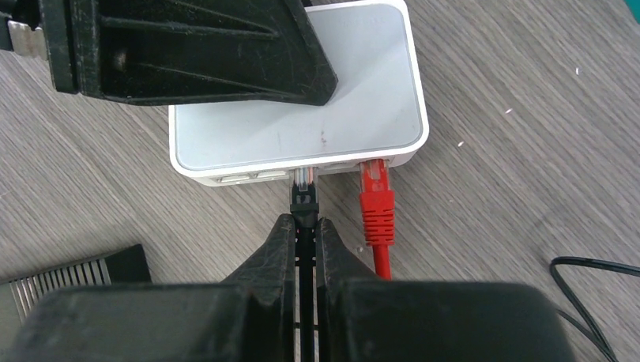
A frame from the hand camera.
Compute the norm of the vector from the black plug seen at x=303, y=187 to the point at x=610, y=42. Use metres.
Approximately 0.159 m.
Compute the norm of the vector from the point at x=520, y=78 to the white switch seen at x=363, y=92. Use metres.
Approximately 0.084 m.
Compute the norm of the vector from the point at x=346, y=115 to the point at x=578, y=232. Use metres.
Approximately 0.127 m.
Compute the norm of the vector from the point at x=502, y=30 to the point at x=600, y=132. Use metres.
Approximately 0.067 m.
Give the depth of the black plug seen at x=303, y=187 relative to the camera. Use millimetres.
Approximately 133 mm.
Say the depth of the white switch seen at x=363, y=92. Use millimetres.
Approximately 136 mm.
